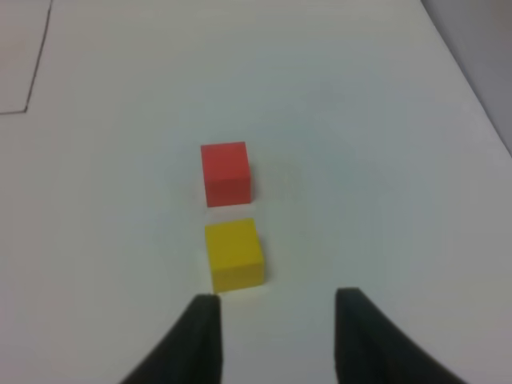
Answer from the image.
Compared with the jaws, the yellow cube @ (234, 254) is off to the left.
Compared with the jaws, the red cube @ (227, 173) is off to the left.
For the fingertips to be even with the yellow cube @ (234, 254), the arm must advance 22.3cm.
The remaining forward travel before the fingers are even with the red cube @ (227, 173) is 29.2cm.
